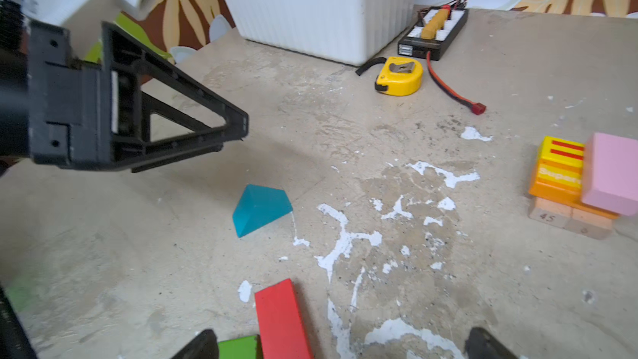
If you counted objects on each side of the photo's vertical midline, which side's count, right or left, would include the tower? right
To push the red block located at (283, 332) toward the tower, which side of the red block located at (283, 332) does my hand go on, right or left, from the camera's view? left
